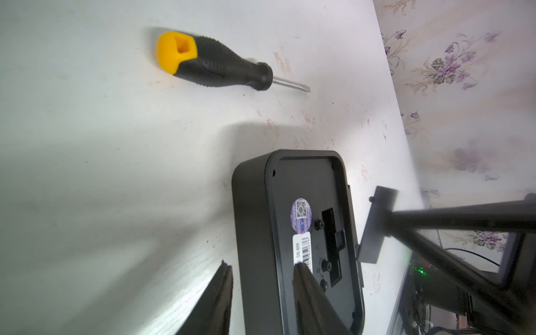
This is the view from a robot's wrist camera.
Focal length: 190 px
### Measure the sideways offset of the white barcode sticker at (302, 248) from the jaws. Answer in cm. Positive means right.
2.5

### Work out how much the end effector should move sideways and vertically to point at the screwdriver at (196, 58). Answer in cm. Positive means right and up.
-3.8, 9.0

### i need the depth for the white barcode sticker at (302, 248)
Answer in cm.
12.4

